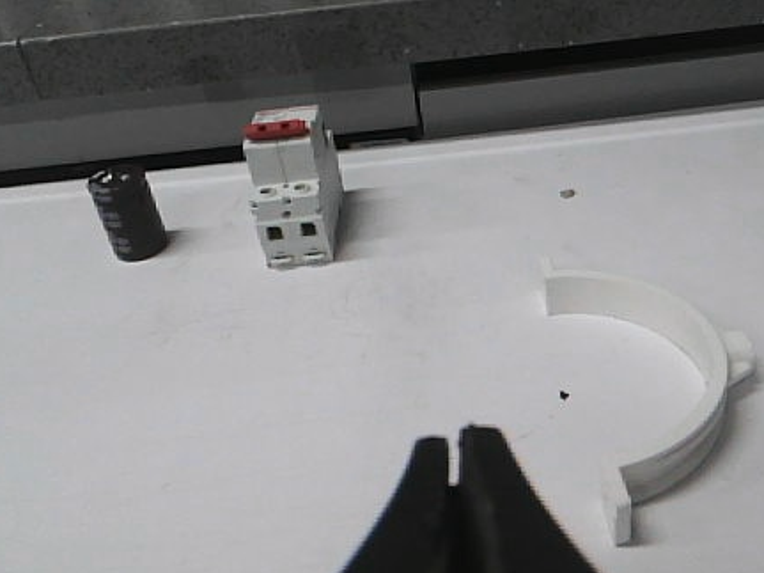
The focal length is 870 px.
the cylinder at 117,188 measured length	2.1 inches.
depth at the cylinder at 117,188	18.2 inches.
